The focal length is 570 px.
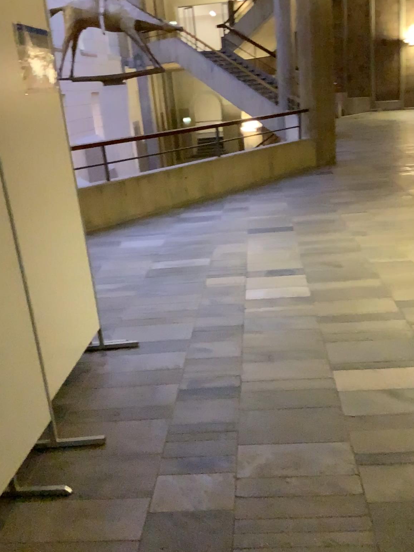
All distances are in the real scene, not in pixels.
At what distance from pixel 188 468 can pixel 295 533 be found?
0.52 metres

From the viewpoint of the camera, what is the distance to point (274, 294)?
3.90 m

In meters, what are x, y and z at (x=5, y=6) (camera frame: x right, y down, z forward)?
(-0.83, -1.11, 2.35)

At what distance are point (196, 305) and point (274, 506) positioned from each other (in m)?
2.00

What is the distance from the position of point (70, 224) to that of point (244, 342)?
1.16 metres

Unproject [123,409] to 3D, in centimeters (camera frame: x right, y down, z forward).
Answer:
(-38, 62, 268)

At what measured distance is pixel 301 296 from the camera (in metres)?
3.81

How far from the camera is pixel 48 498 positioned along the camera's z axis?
213 cm

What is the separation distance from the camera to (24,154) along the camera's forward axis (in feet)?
8.11

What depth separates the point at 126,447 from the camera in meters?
2.39

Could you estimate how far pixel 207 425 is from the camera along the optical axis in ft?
8.18

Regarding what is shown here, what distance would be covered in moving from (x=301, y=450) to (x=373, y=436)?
0.30 metres

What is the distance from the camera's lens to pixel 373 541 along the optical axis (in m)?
1.79

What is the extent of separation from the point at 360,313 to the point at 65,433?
1877 millimetres

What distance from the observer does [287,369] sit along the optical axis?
290 centimetres

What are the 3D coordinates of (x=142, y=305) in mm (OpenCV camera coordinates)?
(-443, 200, 3967)

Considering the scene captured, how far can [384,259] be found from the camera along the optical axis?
14.2ft
